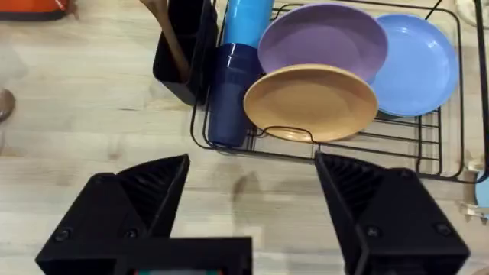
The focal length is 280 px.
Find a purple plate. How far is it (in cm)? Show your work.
Location: (325, 33)
Opposite edges: (264, 35), (386, 44)
Size in the image = √((386 - 264)² + (44 - 35)²) = 122 px
True size ≈ 16.0 cm
Distance = focal length × true size / size in the image = 280 × 16.0 / 122 = 36.7 cm
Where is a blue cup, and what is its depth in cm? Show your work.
Location: (238, 71)
Opposite edges: (226, 146), (242, 45)
Size in the image = √((242 - 226)² + (146 - 45)²) = 102 px
True size ≈ 15.0 cm
Distance = focal length × true size / size in the image = 280 × 15.0 / 102 = 41.2 cm
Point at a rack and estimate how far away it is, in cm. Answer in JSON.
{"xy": [426, 152], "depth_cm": 45.7}
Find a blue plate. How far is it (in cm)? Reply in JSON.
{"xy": [415, 81], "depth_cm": 46.1}
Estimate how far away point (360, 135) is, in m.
0.467
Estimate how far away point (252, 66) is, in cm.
41.3
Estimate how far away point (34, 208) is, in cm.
45.7
